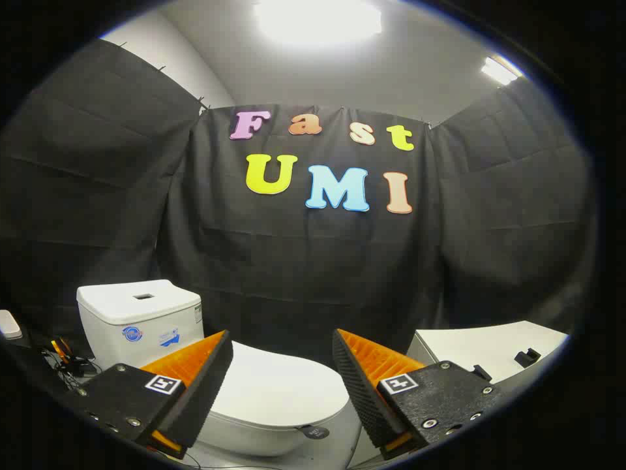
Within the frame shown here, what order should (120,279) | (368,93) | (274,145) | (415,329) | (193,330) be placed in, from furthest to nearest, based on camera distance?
(368,93) → (274,145) → (415,329) → (120,279) → (193,330)

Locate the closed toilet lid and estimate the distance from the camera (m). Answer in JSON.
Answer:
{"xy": [276, 392], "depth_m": 0.356}

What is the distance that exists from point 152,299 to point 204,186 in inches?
36.96

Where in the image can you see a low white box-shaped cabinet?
(484,349)

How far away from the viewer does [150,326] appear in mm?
306

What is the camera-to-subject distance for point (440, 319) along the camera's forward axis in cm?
92.7

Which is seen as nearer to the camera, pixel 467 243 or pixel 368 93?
pixel 467 243

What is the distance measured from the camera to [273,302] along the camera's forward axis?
1.035m

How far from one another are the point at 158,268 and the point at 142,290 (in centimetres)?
72.1

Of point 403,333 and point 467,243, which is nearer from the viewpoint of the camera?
point 467,243

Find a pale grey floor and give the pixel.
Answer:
[344, 437]

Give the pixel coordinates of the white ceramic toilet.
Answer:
[256, 418]

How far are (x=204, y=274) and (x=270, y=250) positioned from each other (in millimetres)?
407

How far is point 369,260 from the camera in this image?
3.565 ft

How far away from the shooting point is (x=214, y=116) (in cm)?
125.0

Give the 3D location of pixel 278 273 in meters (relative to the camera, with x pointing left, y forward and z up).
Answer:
(0.173, 1.064, -0.223)

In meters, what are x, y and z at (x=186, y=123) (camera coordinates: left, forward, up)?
(0.874, 1.138, 0.941)

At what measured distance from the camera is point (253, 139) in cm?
123.6

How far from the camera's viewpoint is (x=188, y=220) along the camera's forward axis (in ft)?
3.581

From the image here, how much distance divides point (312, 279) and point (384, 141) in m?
1.082

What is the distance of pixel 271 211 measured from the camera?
113.2 cm
